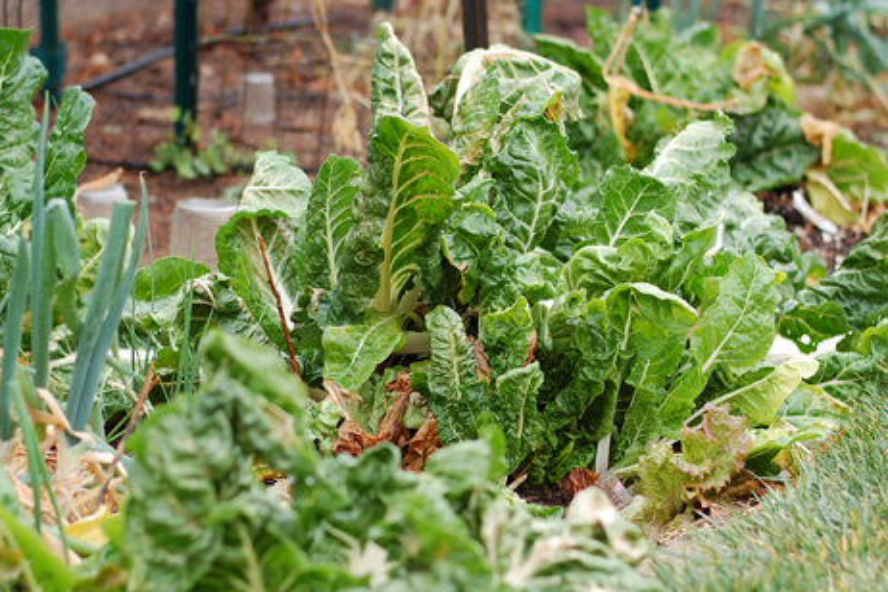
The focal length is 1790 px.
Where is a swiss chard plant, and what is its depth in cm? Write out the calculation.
Pixel: (518, 268)
Endpoints: (148, 268), (846, 273)
Apparent size = √((846 − 148)² + (273 − 268)²) = 698 px
Physical size ≈ 73.0 cm
Depth = focal length × physical size ÷ apparent size = 1790 × 73.0 ÷ 698 = 187.2 cm
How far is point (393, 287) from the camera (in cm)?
189.0
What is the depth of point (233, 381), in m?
1.353
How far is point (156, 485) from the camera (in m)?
1.345
